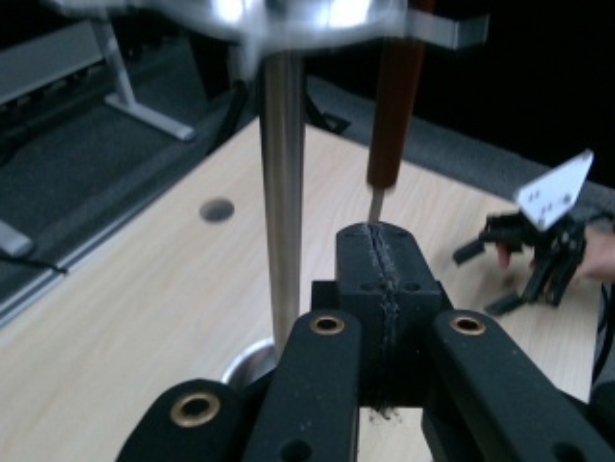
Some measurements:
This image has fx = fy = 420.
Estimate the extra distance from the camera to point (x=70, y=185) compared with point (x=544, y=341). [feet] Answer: 3.7 ft
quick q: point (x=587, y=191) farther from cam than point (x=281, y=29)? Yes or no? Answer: yes
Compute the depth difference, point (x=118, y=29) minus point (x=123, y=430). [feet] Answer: 5.8 ft
